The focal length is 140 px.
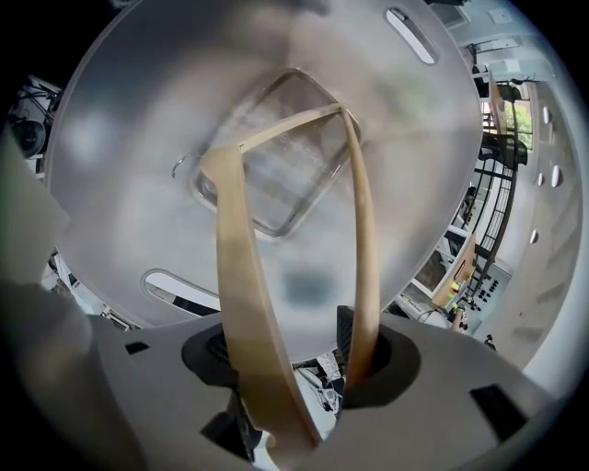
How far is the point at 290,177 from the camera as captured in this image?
251 millimetres

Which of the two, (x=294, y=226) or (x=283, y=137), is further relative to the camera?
(x=294, y=226)

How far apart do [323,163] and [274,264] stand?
236 mm

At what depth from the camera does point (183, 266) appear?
0.958 feet

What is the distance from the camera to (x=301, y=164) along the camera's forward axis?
245mm

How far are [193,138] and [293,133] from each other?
0.634 ft

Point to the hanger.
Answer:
[236,267]

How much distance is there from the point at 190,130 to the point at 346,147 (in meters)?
0.313

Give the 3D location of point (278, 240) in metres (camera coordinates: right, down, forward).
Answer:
(-0.038, 0.008, 0.291)

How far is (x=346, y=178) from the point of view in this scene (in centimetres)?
27.0

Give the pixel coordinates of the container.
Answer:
(139, 111)

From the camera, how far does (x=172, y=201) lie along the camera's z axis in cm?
23.3

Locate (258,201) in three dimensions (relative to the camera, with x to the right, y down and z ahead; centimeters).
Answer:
(-7.3, -6.8, 25.5)

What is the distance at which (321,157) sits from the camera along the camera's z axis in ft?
0.809

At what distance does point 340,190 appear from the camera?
27.7 cm

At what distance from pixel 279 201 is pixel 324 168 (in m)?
0.110

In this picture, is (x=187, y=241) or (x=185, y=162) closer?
(x=185, y=162)

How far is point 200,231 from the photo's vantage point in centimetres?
27.2
